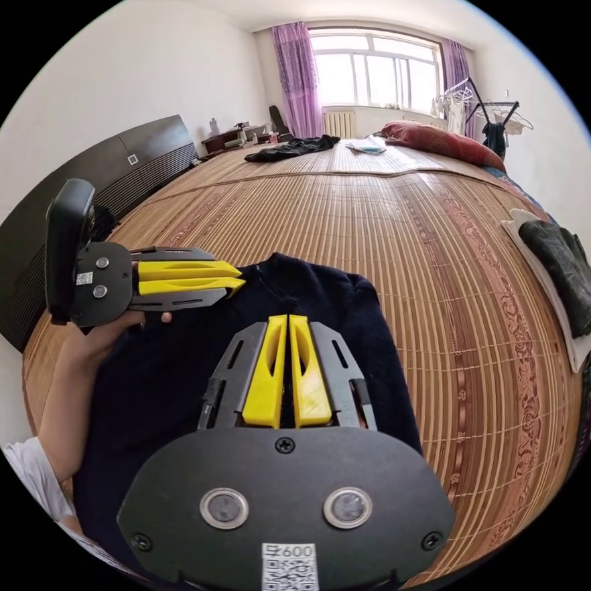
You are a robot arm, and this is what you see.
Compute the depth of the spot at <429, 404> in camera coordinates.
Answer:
161 mm
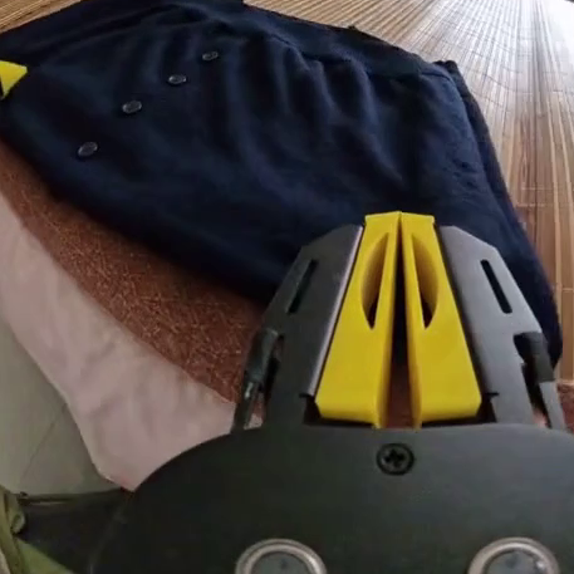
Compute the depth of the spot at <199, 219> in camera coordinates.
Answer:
231 mm
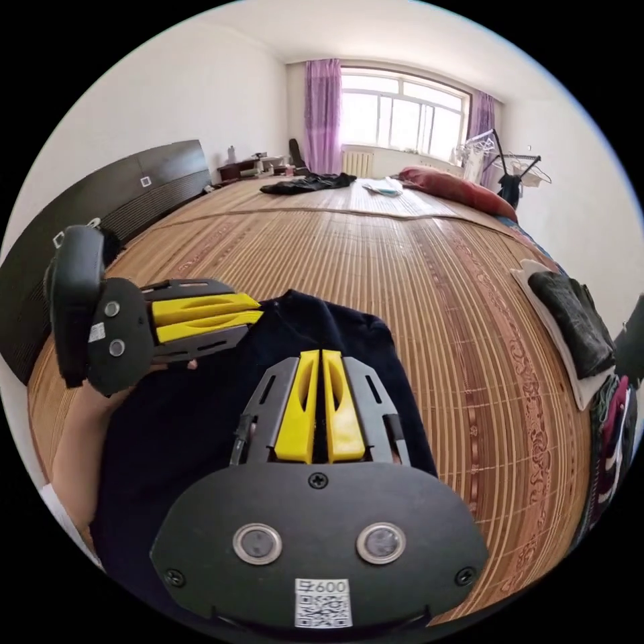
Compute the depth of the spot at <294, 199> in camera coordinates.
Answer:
740 mm
